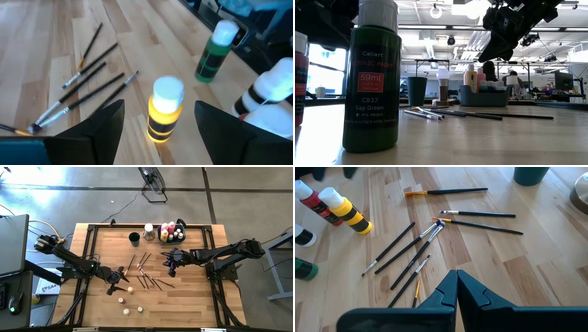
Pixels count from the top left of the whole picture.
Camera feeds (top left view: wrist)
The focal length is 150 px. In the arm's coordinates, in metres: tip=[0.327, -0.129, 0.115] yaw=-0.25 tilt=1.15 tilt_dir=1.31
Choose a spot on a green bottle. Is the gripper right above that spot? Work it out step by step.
Green bottle: at (215, 52)
Where the gripper would land: (154, 158)
Gap right in the image ≈ 0.085 m
Gap up in the image ≈ 0.116 m
Image right, in the arm's axes = (cos(yaw), sin(yaw)) = (cos(-0.25), sin(-0.25)) = (0.969, -0.247)
Image up, in the arm's axes = (-sin(yaw), cos(yaw)) = (0.247, 0.969)
Move = gap right * image right + gap up * image up = 0.085 * (0.969, -0.247) + 0.116 * (0.247, 0.969) = (0.111, 0.091) m
Target = tip + move = (0.327, -0.129) + (0.111, 0.091) = (0.438, -0.038) m
Distance to move = sqrt(0.111^2 + 0.091^2) = 0.144 m
Lined up (within 0.02 m)? 0.144 >= 0.02, so no
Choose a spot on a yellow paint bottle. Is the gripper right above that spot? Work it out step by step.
Yellow paint bottle: at (165, 110)
Where the gripper would land: (154, 158)
Gap right in the image ≈ 0.006 m
Gap up in the image ≈ 0.013 m
Image right, in the arm's axes = (cos(yaw), sin(yaw)) = (cos(-0.25), sin(-0.25)) = (0.969, -0.247)
Image up, in the arm's axes = (-sin(yaw), cos(yaw)) = (0.247, 0.969)
Move = gap right * image right + gap up * image up = 0.006 * (0.969, -0.247) + 0.013 * (0.247, 0.969) = (0.009, 0.011) m
Target = tip + move = (0.327, -0.129) + (0.009, 0.011) = (0.336, -0.118) m
Distance to move = sqrt(0.009^2 + 0.011^2) = 0.014 m
Lined up (within 0.02 m)? 0.014 < 0.02, so yes
